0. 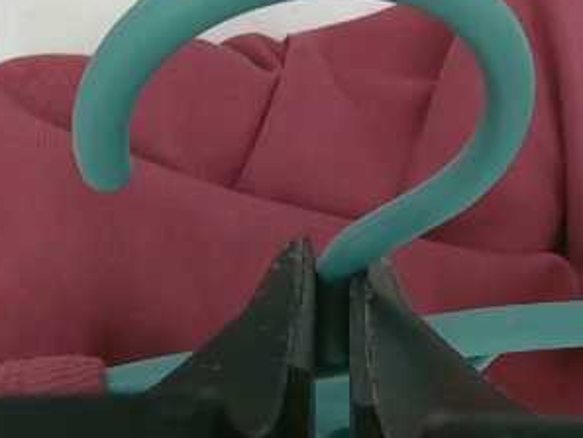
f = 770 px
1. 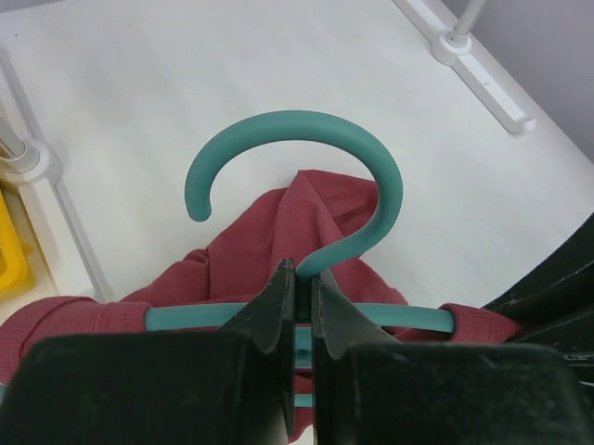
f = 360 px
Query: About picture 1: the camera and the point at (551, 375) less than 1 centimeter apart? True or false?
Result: false
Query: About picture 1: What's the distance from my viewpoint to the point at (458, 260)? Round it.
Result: The z-distance from the camera to the point at (458, 260) is 45 centimeters.
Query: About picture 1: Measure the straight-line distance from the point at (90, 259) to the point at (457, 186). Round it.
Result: From the point at (90, 259) to the point at (457, 186) it is 46 centimeters.
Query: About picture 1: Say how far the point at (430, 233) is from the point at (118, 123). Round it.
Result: A string stretched from the point at (430, 233) to the point at (118, 123) would measure 42 centimeters.
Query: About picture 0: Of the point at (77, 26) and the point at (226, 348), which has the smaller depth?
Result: Looking at the point at (77, 26) and the point at (226, 348), what sits nearer the lens is the point at (226, 348).
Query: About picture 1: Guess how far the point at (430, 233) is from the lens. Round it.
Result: The point at (430, 233) appears at a camera distance of 46 centimeters.
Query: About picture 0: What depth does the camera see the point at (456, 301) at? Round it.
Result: The range from the camera to the point at (456, 301) is 25 centimeters.
